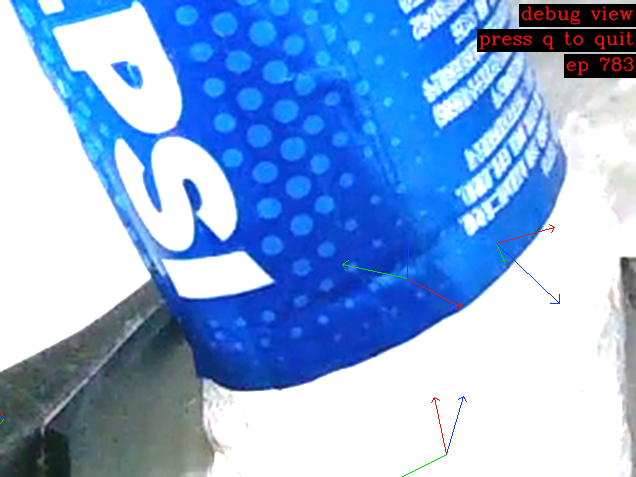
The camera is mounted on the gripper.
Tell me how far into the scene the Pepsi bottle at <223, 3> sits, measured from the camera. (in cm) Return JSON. {"estimate_cm": 9.8}
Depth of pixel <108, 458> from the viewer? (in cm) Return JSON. {"estimate_cm": 9.6}
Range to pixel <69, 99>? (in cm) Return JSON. {"estimate_cm": 11.1}
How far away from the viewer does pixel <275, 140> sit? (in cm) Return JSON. {"estimate_cm": 10.3}
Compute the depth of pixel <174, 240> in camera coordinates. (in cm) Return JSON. {"estimate_cm": 11.2}
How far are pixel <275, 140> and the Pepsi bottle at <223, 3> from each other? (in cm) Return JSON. {"estimate_cm": 1.4}
